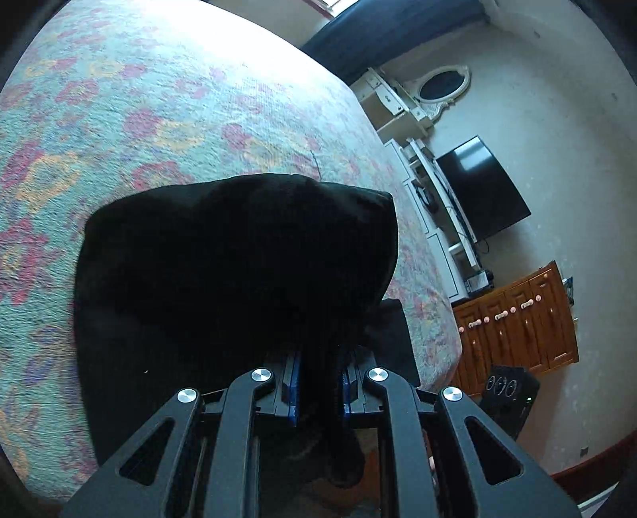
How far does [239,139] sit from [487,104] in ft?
9.410

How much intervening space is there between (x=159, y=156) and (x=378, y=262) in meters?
0.278

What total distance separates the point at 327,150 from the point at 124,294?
1.753ft

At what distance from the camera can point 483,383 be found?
1.189m

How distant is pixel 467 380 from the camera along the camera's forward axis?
1.283m

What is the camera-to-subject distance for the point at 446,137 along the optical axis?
6.920 ft

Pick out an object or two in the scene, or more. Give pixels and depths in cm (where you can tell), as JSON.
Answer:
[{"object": "TV", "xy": [484, 191], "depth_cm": 154.3}, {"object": "wooden dresser", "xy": [518, 323], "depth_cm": 110.6}, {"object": "oval mirror", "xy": [440, 86]}]

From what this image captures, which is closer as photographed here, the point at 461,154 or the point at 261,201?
the point at 261,201

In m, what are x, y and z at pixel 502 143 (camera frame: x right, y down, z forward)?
(1.793, -1.211, 1.639)

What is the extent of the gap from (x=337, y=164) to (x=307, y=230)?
19.05 inches

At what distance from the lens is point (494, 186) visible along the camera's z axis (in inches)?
58.17

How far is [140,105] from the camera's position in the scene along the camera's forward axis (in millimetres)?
216

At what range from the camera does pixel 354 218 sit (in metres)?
0.114

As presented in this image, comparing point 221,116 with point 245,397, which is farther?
point 221,116

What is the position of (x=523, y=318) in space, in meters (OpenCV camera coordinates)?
(1.256, 0.312, 1.082)

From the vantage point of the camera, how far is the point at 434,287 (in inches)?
26.73

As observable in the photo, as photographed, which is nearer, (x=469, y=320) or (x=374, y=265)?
(x=374, y=265)

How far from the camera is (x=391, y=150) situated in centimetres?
208.5
